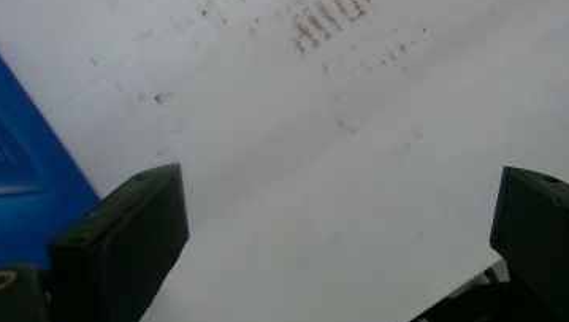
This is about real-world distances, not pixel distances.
distance between pixel (87, 194) and pixel (268, 297) - 15.9 cm
pixel (87, 194) depth (from camera) - 26.6 cm
farther from viewpoint pixel (549, 292) vs pixel (420, 83) - Pixel (420, 83)
3D distance between pixel (549, 292) and pixel (541, 94) - 25.4 cm
measured distance pixel (324, 181) to pixel (506, 5) - 20.2 cm
pixel (506, 5) z-depth - 26.1 cm
pixel (268, 297) range from camera - 27.5 cm
camera depth of pixel (541, 94) - 26.2 cm
